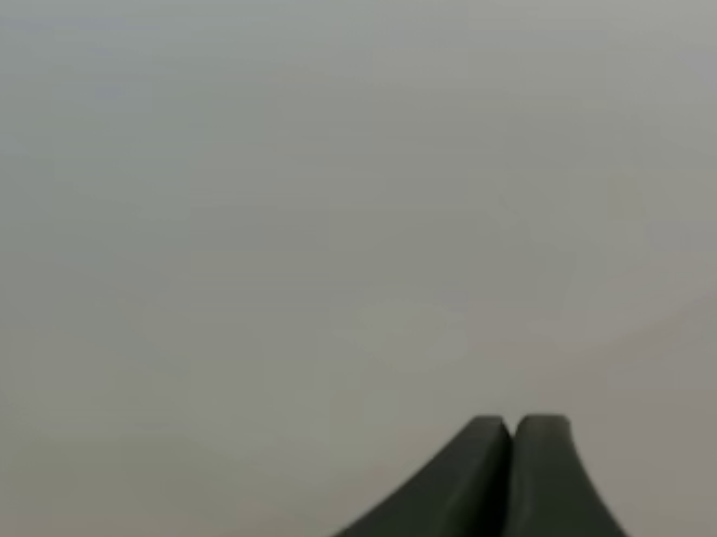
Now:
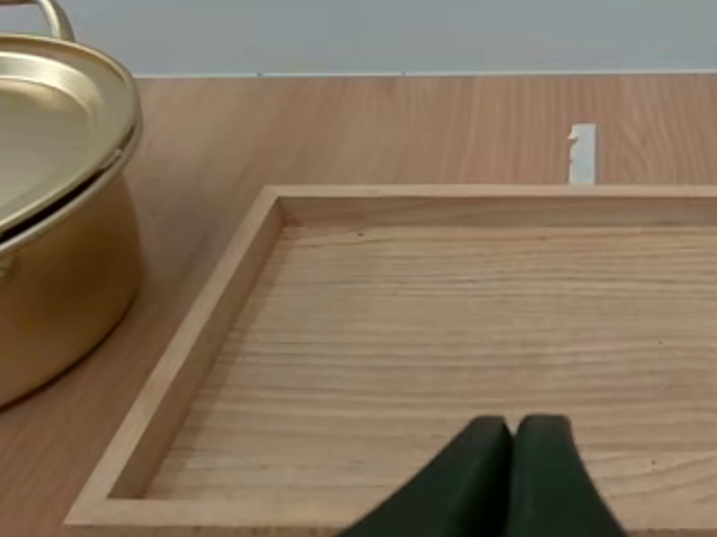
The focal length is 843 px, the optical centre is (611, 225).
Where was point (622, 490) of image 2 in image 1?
out of view
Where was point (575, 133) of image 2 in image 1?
out of view
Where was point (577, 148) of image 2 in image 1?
out of view
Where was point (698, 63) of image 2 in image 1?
out of view
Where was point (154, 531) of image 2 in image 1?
out of view
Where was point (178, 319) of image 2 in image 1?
out of view
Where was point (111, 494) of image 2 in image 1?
out of view
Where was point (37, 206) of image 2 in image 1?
out of view
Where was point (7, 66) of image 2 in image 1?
out of view
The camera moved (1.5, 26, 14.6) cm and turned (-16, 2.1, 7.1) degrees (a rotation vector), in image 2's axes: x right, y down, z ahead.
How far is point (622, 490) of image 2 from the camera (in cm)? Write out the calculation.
In image 1: out of view, so can't triangulate
Depth: about 24.2 cm
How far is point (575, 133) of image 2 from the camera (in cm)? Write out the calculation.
In image 1: out of view, so can't triangulate
Depth: about 42.5 cm
